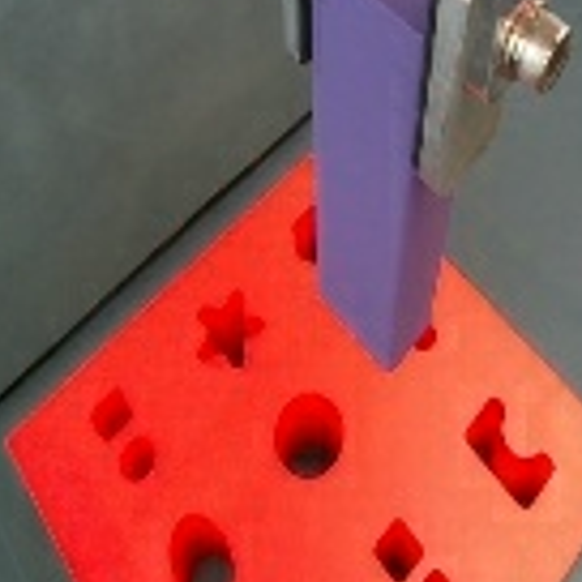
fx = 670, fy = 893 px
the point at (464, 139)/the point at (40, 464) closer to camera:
the point at (464, 139)
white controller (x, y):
white controller not visible
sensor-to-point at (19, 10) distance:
40.5 cm
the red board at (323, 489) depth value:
33.8 cm
